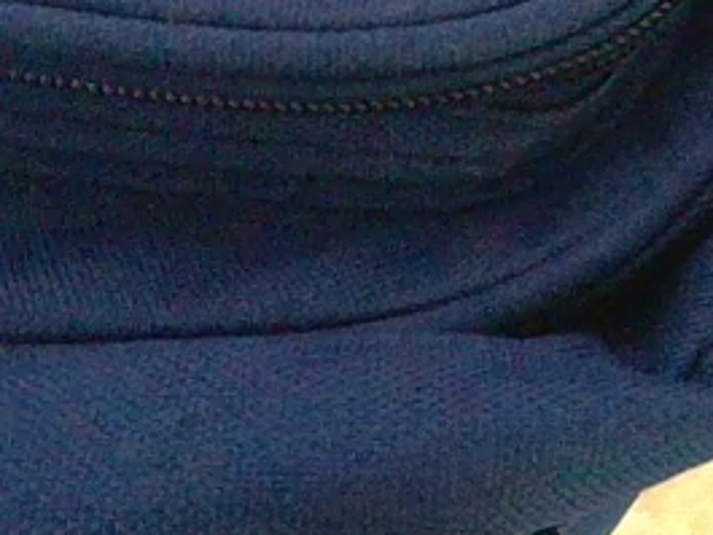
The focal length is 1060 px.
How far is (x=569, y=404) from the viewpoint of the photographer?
0.332 feet

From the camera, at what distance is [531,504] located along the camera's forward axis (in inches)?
3.96

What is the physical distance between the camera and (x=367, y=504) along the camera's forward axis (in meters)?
0.098

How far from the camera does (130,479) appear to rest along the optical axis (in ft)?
0.324

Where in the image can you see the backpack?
(221, 92)

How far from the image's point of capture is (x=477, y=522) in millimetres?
99

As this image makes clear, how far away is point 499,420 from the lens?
10.0 cm

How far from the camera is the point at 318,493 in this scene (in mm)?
98

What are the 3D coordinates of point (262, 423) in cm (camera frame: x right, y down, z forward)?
(-0.9, 1.5, 10.1)

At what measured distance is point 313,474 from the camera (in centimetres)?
9.8

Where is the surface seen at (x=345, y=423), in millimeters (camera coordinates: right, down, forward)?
(-1, 15, 101)
